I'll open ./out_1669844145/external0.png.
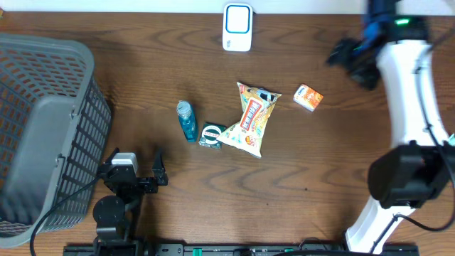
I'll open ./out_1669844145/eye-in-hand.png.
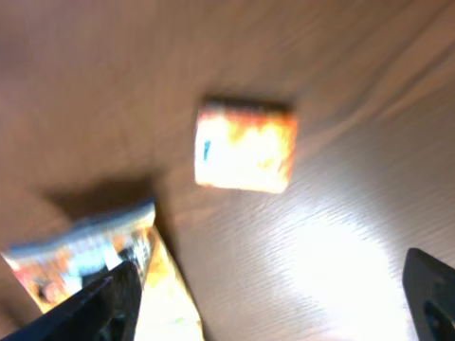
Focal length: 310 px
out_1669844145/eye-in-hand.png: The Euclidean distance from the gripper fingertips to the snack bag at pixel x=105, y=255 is 190 millimetres.
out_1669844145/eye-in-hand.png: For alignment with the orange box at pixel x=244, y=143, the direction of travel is left.
